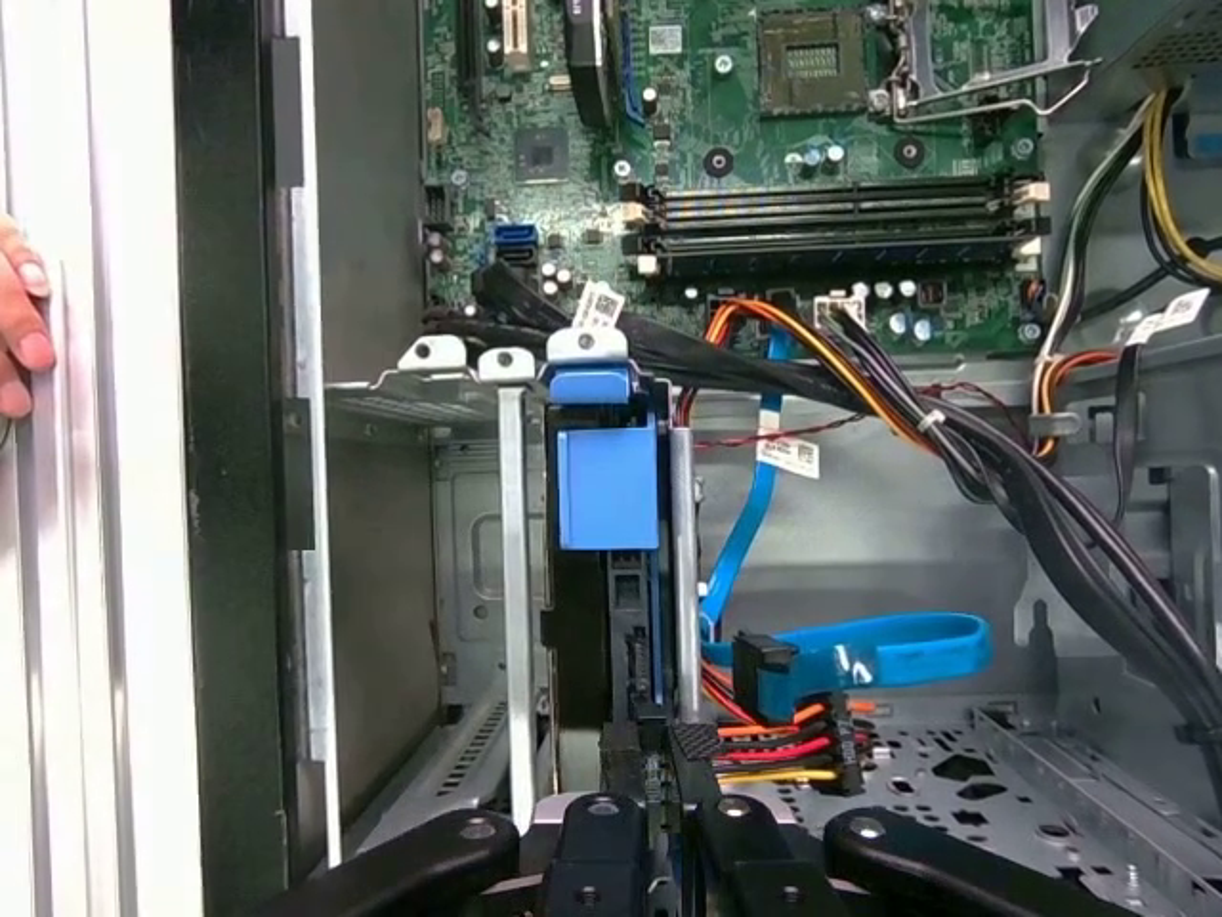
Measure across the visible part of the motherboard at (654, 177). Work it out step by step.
Actual span: about 23.9 cm
Edges: (426, 177), (1039, 177)
Span in pixels = 1039 - 426 = 613 px
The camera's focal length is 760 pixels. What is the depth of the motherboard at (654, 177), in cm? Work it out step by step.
Distance = focal length * actual span / span in pixels = 760 * 23.9 / 613 = 29.6 cm
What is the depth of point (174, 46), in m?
0.153
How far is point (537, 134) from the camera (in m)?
0.307
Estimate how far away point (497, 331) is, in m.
0.254
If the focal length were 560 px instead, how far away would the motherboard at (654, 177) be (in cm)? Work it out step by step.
Distance = focal length * actual span / span in pixels = 560 * 23.9 / 613 = 21.8 cm
